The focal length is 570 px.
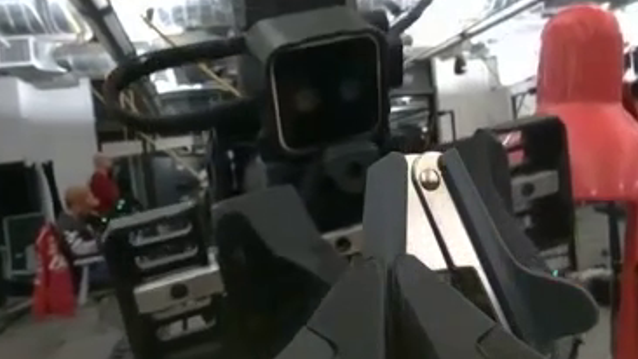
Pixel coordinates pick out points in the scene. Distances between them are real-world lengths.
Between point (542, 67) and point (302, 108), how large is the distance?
266mm

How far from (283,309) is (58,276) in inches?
199.31

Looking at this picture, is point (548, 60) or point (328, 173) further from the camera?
point (548, 60)

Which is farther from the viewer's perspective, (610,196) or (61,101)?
(61,101)

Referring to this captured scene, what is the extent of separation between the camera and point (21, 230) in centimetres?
574.8

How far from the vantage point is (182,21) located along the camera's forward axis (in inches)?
201.78

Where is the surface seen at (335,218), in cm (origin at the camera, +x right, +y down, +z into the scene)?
(0.7, 1.6, 22.7)

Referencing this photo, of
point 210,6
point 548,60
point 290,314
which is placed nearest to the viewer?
point 290,314

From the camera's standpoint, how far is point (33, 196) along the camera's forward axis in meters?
5.757

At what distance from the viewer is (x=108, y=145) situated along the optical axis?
5.663 m

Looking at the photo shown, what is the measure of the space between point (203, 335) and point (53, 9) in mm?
5054

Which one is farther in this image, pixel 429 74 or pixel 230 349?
pixel 429 74

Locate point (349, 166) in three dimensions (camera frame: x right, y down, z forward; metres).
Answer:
(0.012, -0.005, 0.226)

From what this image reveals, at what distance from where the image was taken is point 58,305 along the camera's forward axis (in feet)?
15.710

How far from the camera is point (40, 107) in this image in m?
5.642

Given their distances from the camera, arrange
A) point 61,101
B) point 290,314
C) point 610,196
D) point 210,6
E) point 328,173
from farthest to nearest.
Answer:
1. point 61,101
2. point 210,6
3. point 610,196
4. point 328,173
5. point 290,314

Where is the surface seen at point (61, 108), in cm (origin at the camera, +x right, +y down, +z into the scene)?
(-257.1, -70.4, 567.3)

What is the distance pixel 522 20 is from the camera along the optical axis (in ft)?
18.015

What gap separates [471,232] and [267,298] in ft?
0.258

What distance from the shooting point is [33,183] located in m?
5.742

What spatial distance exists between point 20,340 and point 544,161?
5.857m

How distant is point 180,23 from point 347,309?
5.405 meters

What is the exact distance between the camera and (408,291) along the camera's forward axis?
86 mm
